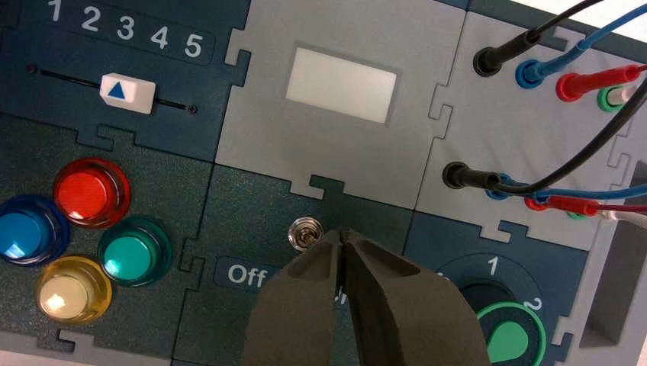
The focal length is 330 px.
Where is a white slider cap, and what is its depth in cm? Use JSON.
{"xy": [127, 94], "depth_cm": 13.3}
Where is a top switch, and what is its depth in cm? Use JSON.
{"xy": [305, 235], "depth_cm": 15.8}
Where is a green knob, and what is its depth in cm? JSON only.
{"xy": [510, 336], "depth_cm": 14.9}
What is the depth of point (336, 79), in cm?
15.4
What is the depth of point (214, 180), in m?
0.153
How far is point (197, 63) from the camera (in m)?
0.148
